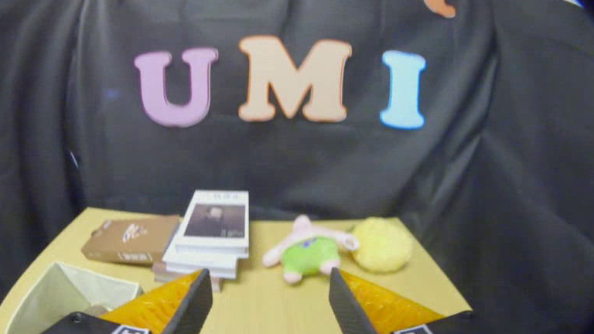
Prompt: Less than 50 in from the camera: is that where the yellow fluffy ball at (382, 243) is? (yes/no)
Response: yes

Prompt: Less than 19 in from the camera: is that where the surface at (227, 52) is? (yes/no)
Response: no

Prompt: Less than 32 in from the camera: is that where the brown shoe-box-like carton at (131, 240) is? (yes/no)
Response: yes

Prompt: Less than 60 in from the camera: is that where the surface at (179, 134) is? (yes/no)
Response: yes

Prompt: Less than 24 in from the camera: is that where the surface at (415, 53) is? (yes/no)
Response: no

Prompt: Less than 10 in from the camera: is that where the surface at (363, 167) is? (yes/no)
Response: no

